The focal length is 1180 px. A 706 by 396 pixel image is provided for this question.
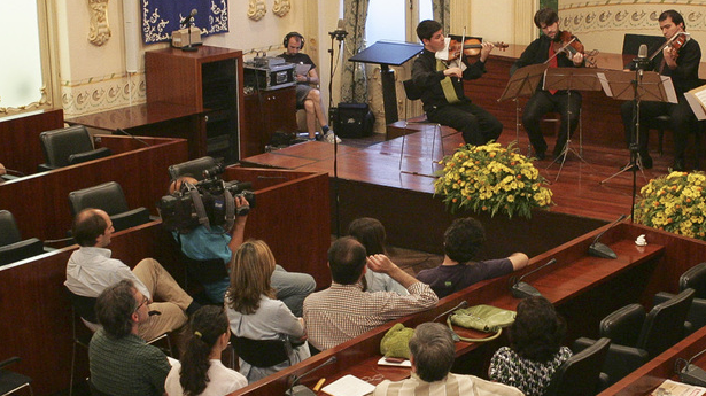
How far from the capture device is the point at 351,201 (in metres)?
9.10

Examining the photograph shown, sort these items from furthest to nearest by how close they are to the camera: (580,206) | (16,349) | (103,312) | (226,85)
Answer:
(226,85), (580,206), (16,349), (103,312)

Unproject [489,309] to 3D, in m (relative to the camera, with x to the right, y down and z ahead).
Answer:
(0.64, 0.52, 5.47)

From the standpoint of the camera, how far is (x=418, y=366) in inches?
165

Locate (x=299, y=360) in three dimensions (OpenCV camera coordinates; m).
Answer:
(-0.25, 0.76, 5.48)

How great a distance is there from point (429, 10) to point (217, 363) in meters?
8.47

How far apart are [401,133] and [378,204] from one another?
188 centimetres

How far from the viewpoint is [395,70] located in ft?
38.7

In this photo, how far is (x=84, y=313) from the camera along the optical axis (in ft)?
20.3

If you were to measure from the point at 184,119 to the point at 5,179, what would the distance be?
281 centimetres

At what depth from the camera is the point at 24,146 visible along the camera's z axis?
8876 mm

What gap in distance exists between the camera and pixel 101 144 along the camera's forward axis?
29.3 feet

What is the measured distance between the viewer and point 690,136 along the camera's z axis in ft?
30.7

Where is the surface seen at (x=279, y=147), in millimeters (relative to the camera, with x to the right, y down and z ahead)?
(-691, -476, 11147)

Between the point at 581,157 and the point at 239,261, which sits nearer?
the point at 239,261

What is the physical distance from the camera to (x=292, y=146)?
33.7 ft

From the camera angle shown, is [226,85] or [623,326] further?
[226,85]

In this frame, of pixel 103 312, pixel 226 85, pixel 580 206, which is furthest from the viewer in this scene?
pixel 226 85

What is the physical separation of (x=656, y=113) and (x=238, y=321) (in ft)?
15.8

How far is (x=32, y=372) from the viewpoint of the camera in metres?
6.32

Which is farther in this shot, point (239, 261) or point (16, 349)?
point (16, 349)

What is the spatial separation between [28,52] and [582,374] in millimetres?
6661

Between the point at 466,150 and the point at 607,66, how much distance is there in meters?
2.15
